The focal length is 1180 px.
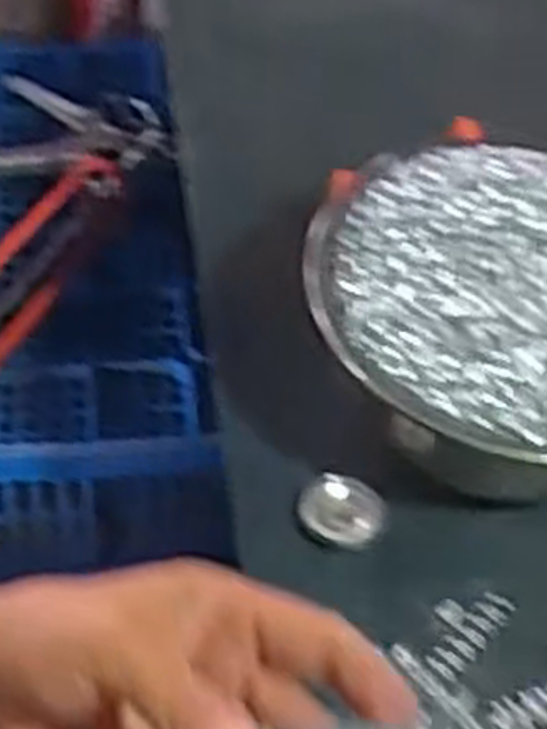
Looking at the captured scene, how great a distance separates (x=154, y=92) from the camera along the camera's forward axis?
3.287ft

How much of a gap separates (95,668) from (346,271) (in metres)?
0.269

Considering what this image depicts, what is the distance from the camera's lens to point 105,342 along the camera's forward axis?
0.855 metres

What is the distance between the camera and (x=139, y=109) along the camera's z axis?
0.979 meters

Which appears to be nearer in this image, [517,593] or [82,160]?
[517,593]

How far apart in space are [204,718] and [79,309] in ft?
1.947

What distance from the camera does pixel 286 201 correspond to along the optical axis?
0.666 m

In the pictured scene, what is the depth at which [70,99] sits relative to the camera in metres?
1.005

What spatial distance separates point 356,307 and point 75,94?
0.567 m

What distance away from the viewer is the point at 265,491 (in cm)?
57.5

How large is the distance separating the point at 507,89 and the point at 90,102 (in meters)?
0.325

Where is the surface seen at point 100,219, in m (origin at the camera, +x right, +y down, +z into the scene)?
(-0.132, -0.108, 0.910)

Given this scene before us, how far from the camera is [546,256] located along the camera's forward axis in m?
0.542

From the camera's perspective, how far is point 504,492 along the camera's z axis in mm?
539

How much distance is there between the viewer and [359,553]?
520mm

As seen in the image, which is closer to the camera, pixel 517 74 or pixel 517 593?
pixel 517 593

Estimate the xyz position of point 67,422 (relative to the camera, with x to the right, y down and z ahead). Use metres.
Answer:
(-0.142, 0.040, 0.809)

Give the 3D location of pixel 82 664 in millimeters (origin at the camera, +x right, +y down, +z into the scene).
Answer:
(-53, 84, 321)

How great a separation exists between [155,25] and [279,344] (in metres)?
0.550

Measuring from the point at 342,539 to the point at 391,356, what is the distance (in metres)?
0.083
